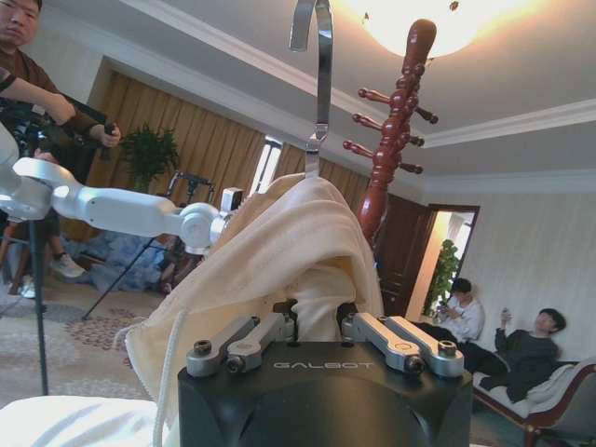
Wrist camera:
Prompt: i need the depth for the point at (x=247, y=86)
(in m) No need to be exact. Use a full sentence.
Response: The point at (x=247, y=86) has a depth from the camera of 4.1 m.

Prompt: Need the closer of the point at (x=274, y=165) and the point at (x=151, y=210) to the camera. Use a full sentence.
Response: In the comparison between the point at (x=274, y=165) and the point at (x=151, y=210), the closer to the camera is the point at (x=151, y=210).

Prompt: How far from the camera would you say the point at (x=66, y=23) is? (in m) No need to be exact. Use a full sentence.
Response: From the lens, the point at (x=66, y=23) is about 3.8 m away.

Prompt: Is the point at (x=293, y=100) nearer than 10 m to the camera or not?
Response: yes

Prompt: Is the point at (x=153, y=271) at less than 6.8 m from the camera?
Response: yes

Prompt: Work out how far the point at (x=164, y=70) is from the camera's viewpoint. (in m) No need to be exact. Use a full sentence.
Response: The estimated depth of the point at (x=164, y=70) from the camera is 4.1 m.

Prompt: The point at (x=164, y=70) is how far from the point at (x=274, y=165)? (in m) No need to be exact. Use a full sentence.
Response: Measured point to point, the point at (x=274, y=165) and the point at (x=164, y=70) are 1.9 m apart.

